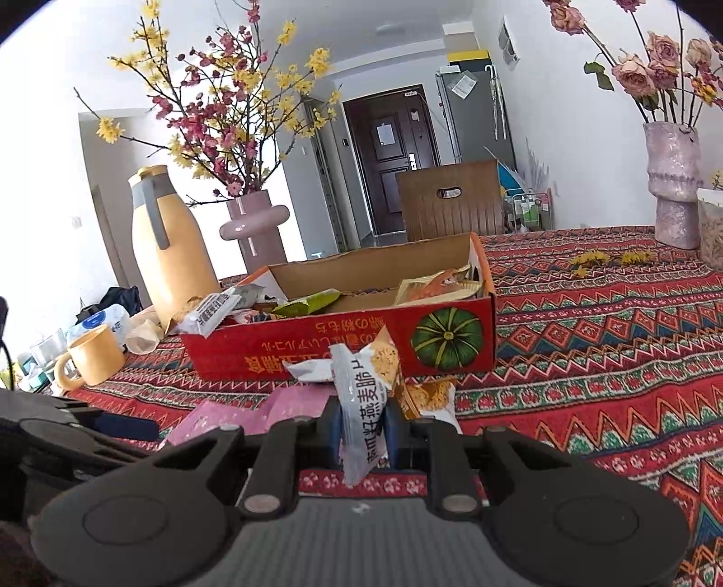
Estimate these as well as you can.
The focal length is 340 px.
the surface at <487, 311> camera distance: 24 cm
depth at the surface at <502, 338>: 31 cm
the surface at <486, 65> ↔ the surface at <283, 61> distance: 221 cm
